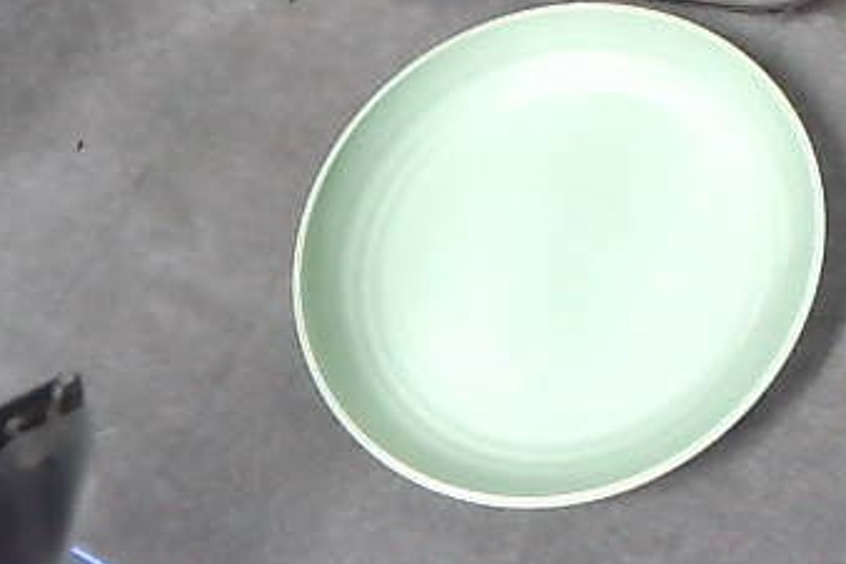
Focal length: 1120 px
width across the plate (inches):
7.8
